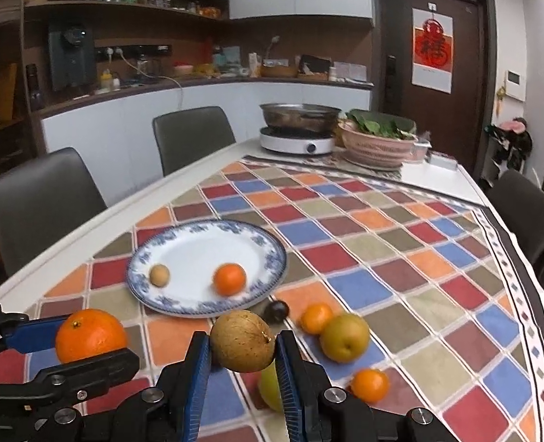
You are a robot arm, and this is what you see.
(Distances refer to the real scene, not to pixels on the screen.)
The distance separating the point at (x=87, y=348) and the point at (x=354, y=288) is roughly 0.320 metres.
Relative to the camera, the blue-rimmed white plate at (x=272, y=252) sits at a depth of 0.409 metres.
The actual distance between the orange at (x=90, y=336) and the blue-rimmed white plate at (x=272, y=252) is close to 0.308 metres.
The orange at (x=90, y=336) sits 0.115 metres from the camera.
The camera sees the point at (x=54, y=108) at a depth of 0.782 metres.
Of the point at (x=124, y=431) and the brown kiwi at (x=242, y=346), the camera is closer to the point at (x=124, y=431).
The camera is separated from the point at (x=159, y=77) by 1.448 metres.
